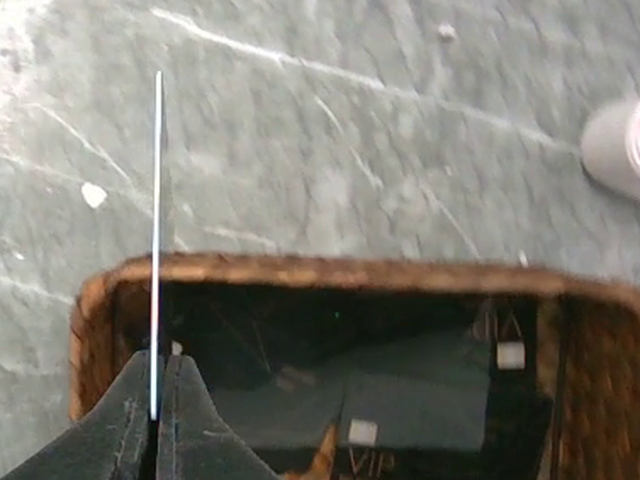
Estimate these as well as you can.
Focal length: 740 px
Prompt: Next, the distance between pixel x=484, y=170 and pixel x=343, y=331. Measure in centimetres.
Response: It comes to 9 centimetres.

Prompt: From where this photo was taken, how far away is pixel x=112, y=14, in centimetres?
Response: It's roughly 31 centimetres from the lens.

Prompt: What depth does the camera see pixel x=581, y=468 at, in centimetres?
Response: That's 30 centimetres.

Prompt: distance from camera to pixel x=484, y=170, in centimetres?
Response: The depth is 32 centimetres.

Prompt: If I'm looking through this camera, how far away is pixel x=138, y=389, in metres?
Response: I'd estimate 0.12 metres.

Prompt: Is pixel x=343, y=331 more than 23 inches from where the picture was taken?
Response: Nope

